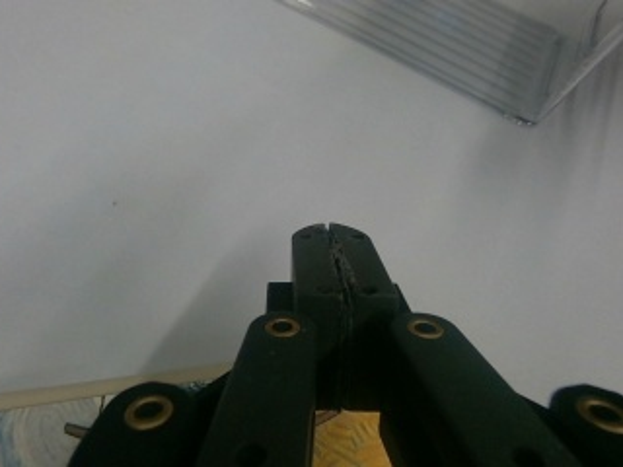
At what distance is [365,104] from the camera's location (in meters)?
0.198

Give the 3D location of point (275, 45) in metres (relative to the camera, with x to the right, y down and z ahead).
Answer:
(-0.018, -0.091, 0.204)

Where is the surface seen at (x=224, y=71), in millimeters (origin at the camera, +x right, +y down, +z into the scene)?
(-39, -73, 189)

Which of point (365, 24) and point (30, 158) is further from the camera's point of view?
point (365, 24)

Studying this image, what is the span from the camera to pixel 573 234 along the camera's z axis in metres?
0.188

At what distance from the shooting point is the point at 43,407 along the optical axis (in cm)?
11.3

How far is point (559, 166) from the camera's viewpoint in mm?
207

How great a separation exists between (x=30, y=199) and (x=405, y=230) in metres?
0.138

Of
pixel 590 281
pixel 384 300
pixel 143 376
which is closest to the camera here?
pixel 384 300

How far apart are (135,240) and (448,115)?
0.505 feet

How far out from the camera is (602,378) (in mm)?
158

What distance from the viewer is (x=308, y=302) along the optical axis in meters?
0.071

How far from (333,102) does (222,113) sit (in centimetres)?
5.2

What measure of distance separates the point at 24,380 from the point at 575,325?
189 millimetres

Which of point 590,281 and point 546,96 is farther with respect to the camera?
point 546,96

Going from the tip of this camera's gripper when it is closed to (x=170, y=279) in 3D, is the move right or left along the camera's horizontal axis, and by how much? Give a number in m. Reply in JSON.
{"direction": "left", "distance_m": 0.051}

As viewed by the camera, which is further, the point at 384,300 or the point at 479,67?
the point at 479,67

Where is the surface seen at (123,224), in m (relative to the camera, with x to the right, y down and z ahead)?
(-0.066, -0.003, 0.144)

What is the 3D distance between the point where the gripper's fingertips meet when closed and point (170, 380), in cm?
6.0

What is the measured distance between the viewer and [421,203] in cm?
17.7

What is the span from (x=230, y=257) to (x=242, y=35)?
11.8cm

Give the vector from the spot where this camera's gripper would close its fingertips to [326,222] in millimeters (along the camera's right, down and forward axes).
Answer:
(2, -12, 49)

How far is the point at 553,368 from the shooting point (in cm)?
15.5

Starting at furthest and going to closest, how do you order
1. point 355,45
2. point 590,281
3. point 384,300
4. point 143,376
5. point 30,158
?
1. point 355,45
2. point 590,281
3. point 30,158
4. point 143,376
5. point 384,300

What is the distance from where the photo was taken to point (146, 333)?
0.129 metres

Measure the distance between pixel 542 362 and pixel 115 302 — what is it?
14.9cm

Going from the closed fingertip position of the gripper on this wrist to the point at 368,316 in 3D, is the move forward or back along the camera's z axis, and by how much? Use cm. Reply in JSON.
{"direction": "back", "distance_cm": 4.3}
